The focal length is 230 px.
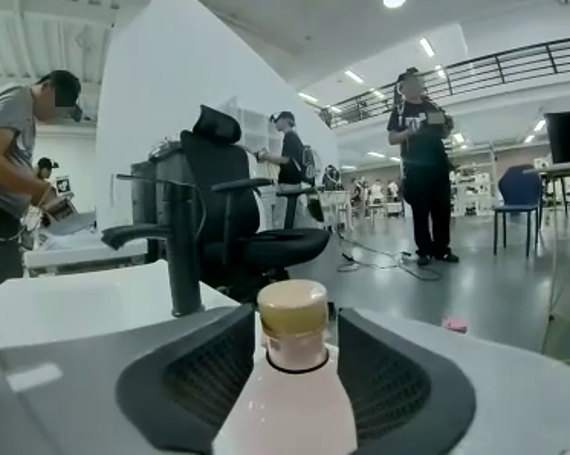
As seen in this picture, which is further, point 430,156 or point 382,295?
point 430,156

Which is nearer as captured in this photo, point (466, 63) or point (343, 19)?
point (466, 63)

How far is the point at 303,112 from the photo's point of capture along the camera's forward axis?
3839 mm

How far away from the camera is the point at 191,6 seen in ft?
7.17

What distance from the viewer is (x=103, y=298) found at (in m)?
0.36

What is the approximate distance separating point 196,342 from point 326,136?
463.1 centimetres

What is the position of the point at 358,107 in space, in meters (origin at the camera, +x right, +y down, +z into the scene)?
(2.131, -3.463, 5.947)

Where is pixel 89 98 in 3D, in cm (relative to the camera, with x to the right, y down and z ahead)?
(-307.8, -188.6, 264.2)

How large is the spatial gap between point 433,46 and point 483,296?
7150 millimetres

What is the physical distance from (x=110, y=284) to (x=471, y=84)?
21.466ft

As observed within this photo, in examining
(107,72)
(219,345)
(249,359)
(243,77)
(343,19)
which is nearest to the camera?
(219,345)

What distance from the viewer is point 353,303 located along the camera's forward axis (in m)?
1.32

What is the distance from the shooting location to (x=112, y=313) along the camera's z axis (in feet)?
1.02

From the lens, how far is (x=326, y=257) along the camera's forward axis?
2477 mm

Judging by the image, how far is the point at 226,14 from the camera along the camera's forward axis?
430.7cm

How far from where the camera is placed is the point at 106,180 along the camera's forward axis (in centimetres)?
130.4

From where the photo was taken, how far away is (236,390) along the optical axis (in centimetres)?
8.7

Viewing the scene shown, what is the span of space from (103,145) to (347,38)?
21.651 feet

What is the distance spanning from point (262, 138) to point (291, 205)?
6.236 feet

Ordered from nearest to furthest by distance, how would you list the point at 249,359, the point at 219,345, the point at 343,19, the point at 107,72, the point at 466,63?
the point at 219,345 → the point at 249,359 → the point at 107,72 → the point at 466,63 → the point at 343,19

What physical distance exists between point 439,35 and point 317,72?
3844 mm

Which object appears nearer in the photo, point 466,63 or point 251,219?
point 251,219

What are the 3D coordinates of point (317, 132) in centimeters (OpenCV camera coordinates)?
(60.2, -180.1, 408.9)
